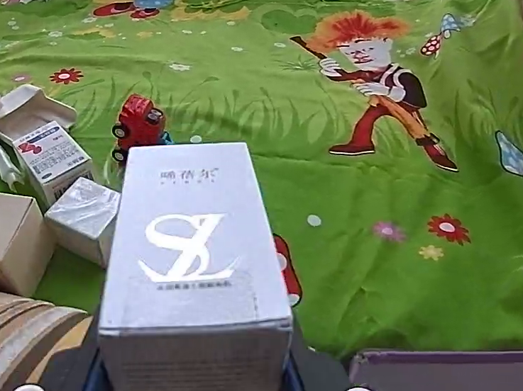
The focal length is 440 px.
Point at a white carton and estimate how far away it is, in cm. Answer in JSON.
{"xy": [81, 222], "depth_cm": 26.6}
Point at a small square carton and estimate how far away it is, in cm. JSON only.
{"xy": [196, 317], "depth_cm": 8.6}
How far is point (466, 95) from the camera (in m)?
0.34
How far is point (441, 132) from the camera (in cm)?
36.2
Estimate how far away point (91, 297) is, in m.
0.27
